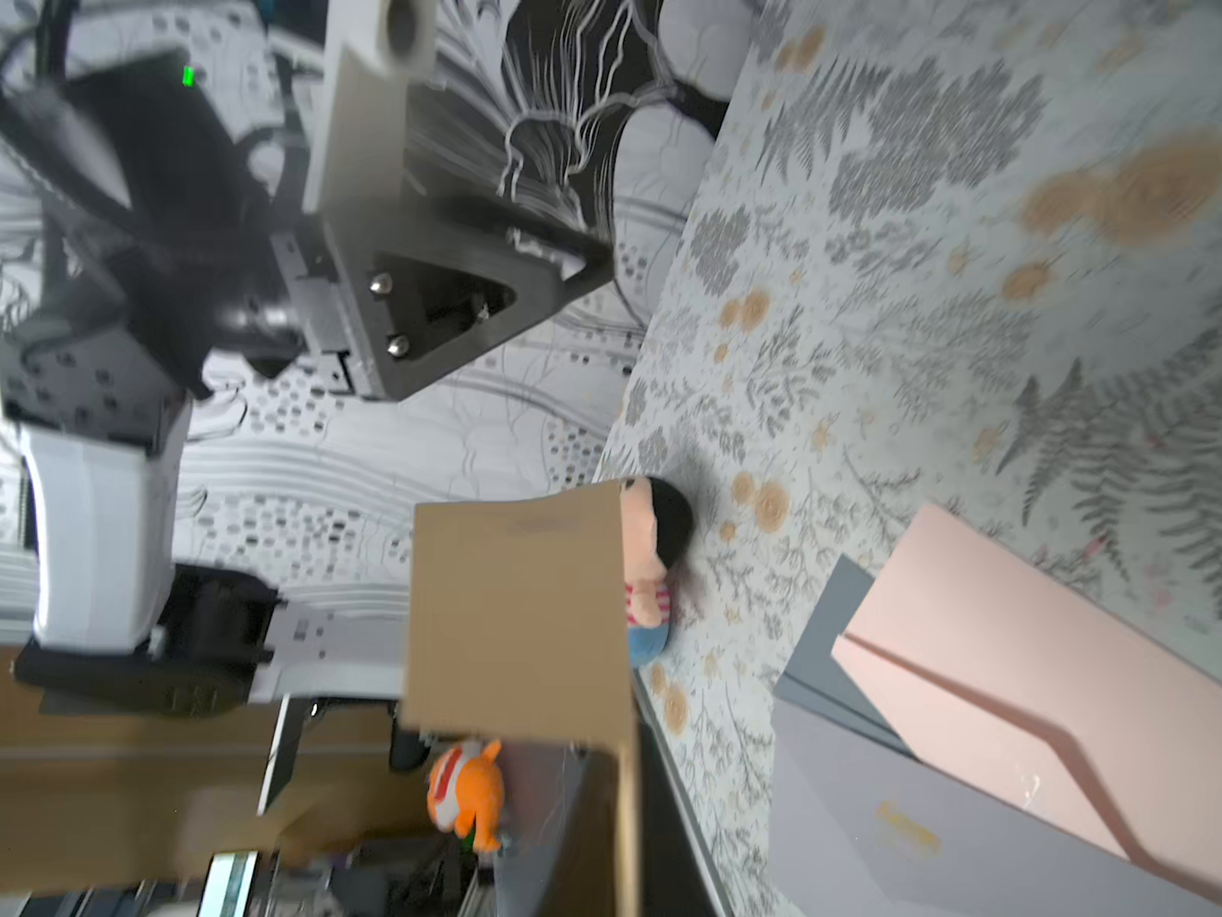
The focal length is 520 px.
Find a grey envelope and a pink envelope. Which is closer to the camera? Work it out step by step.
Grey envelope: pixel (892, 844), depth ~ 26.5 cm
Pink envelope: pixel (1030, 697), depth ~ 23.6 cm
Comparison: 23.6 < 26.5
Closer: pink envelope
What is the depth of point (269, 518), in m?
0.720
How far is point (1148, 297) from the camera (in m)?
0.227
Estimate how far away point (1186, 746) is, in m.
0.191
